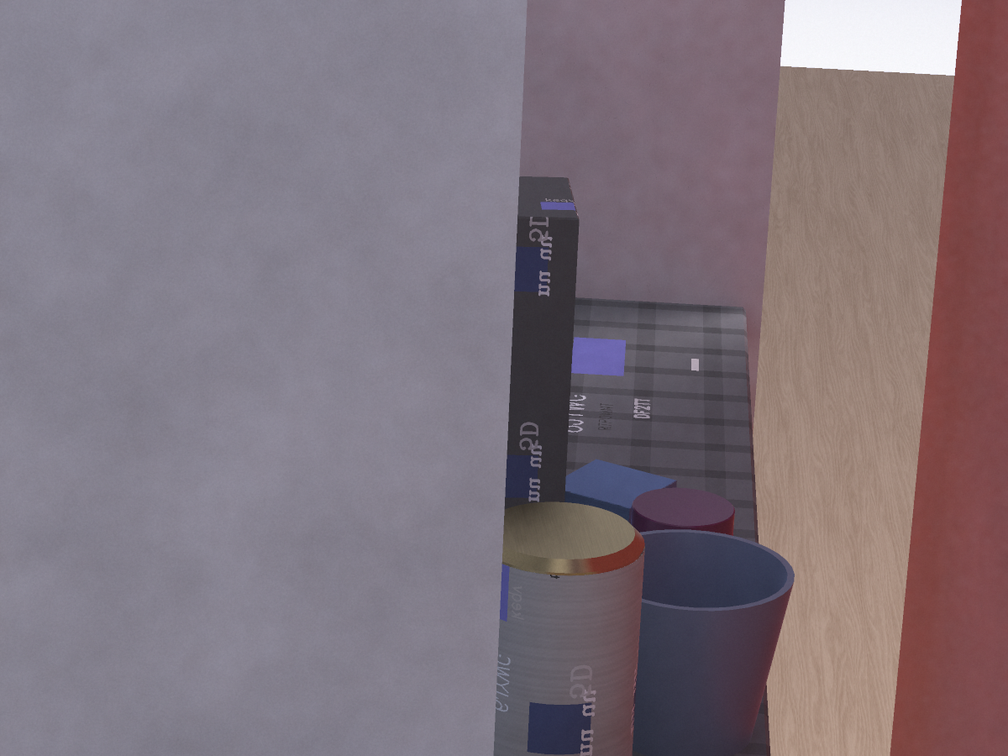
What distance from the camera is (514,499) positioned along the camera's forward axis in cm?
131.9

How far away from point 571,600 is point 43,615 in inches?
8.23

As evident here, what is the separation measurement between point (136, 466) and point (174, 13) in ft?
0.522

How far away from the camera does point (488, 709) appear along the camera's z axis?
1066 millimetres

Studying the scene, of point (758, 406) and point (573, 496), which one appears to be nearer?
point (573, 496)

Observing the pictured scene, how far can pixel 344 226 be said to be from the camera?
994 millimetres

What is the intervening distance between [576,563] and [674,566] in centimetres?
16.2

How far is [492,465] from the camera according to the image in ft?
3.390

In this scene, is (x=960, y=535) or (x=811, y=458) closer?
(x=960, y=535)

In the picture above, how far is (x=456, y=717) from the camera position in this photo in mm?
1065

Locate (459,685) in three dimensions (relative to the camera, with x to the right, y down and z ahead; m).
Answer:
(-0.016, 0.111, 1.060)

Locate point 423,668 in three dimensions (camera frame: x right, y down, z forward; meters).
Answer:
(-0.029, 0.104, 1.056)

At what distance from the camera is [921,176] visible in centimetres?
497.4

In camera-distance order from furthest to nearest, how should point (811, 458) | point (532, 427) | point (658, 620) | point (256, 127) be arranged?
point (811, 458)
point (532, 427)
point (658, 620)
point (256, 127)

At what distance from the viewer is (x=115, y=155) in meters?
0.973

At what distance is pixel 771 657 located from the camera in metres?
1.230

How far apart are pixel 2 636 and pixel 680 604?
355mm
